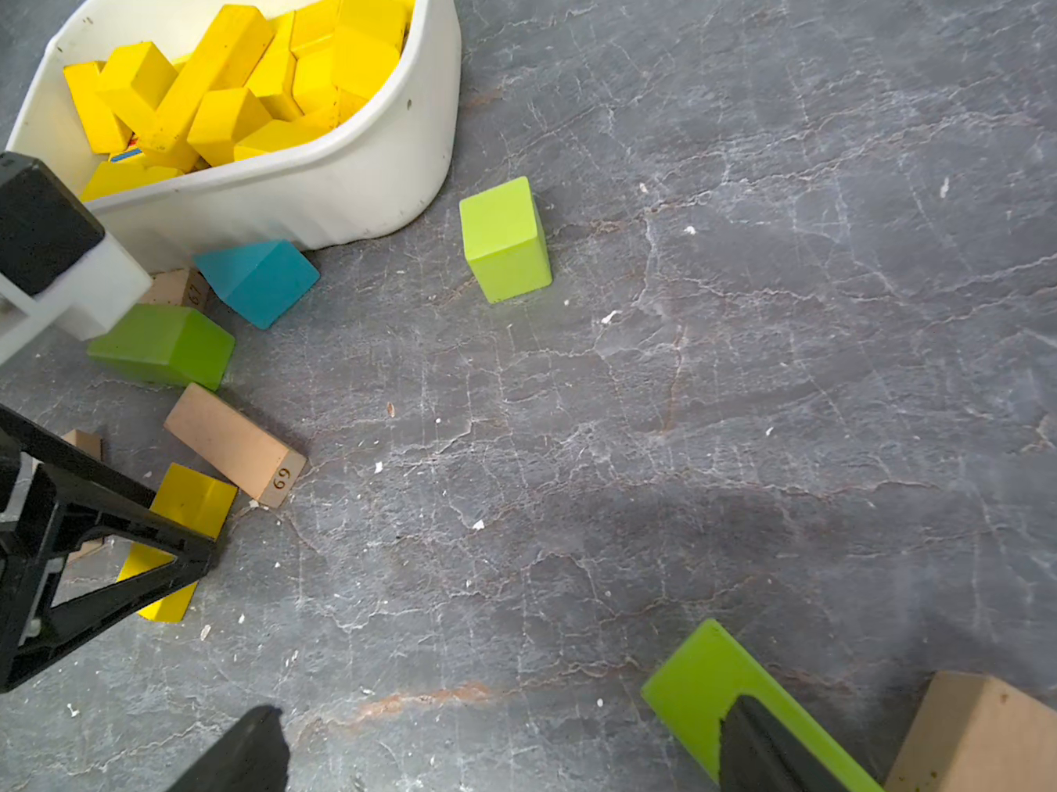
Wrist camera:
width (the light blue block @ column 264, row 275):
3.9cm
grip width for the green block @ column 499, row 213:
3.2cm
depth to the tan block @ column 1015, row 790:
11.8cm
